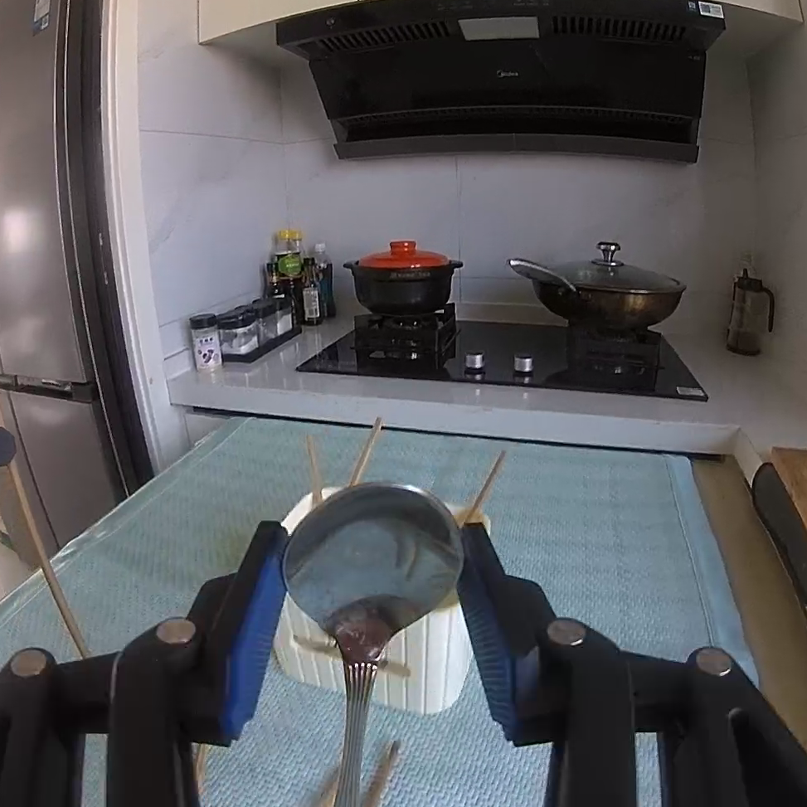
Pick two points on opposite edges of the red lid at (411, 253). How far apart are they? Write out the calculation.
Real size ≈ 15.3 cm
Edge pixels: (366, 255), (440, 253)
Size in pixels = √((440 - 366)² + (255 - 253)²) = 74 px
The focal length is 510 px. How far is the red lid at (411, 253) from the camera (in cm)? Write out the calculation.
Depth = focal length · real size / size in pixels = 510 · 15.3 / 74 = 105.4 cm
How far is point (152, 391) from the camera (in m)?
0.915
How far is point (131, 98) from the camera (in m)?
0.734
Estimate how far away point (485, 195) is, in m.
1.162
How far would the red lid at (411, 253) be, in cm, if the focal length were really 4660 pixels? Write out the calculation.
Depth = focal length · real size / size in pixels = 4660 · 15.3 / 74 = 963.5 cm
